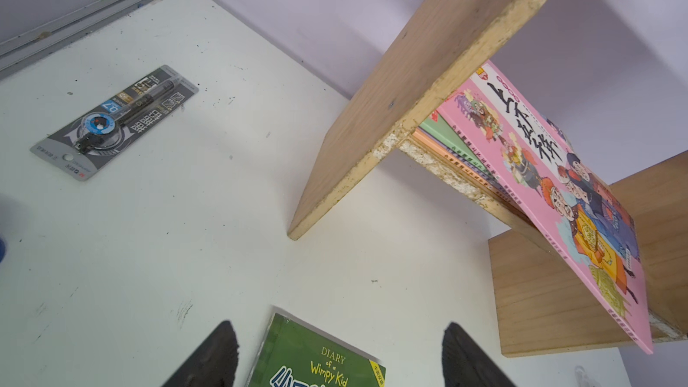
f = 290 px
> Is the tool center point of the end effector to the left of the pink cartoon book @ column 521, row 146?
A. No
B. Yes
B. Yes
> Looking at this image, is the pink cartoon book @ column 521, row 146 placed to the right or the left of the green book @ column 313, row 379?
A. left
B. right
B. right
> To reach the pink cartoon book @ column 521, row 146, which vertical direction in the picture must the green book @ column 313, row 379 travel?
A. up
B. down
A. up
